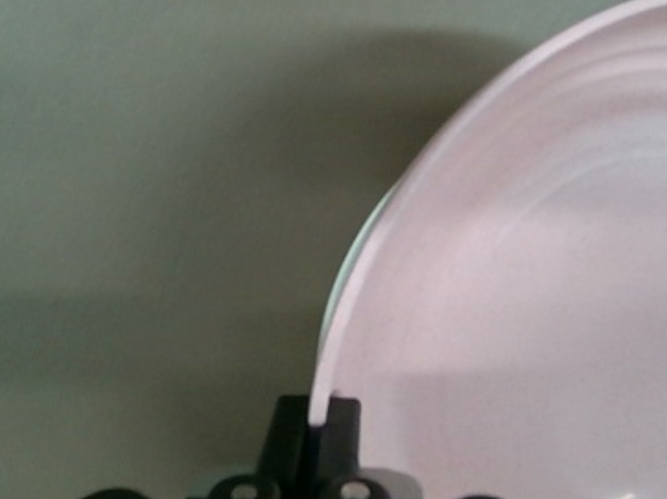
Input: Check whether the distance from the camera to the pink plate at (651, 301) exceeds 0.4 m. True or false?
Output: False.
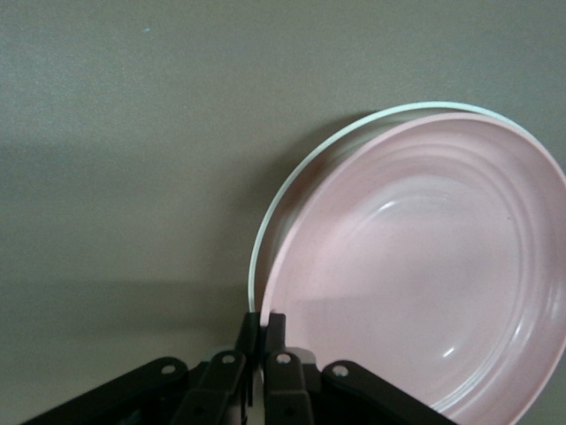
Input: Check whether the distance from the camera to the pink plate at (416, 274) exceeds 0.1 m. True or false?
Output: True.
